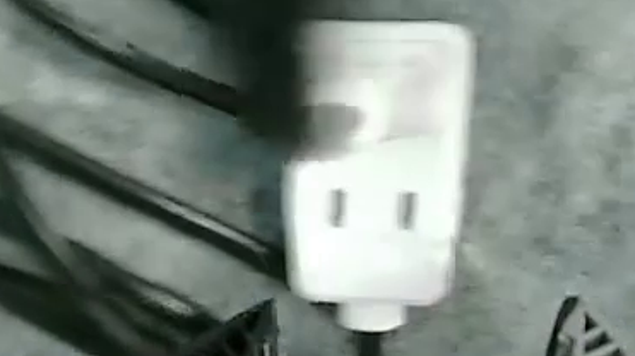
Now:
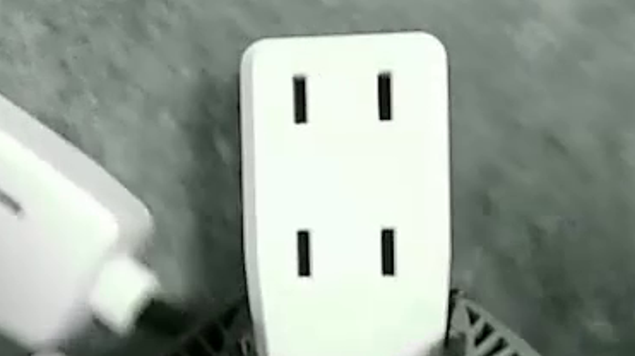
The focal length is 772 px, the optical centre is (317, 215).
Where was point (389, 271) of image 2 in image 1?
moved
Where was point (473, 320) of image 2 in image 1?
on the gripper
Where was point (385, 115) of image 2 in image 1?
moved
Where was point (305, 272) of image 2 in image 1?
moved
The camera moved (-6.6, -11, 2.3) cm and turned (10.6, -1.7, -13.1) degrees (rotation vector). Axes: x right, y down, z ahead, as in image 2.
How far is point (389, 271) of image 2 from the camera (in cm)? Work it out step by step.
Match in image 1: it moved, so can't triangulate
Depth ≈ 11.0 cm
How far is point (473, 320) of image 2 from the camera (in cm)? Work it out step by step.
Match in image 1: it moves with the camera, so can't triangulate
Depth ≈ 11.3 cm
